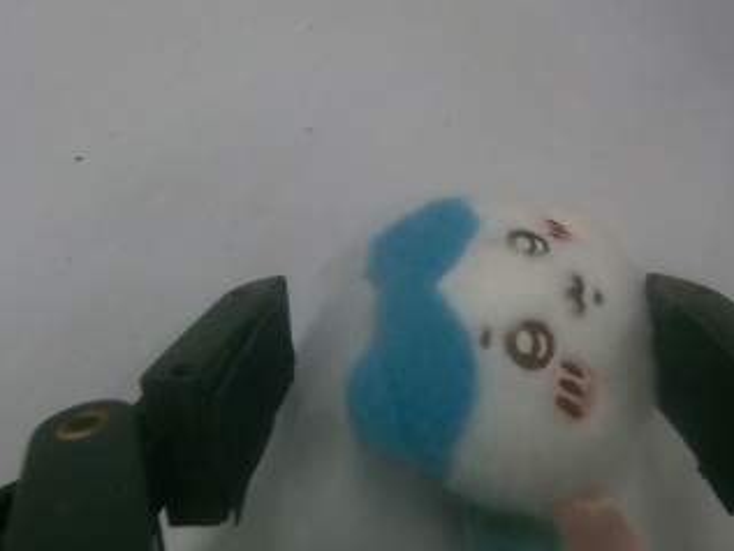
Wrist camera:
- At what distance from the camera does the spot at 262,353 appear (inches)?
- 3.2in from the camera.
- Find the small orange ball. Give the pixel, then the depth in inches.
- I don't see the small orange ball anywhere in the frame.
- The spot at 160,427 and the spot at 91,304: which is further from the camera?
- The spot at 91,304 is further away.
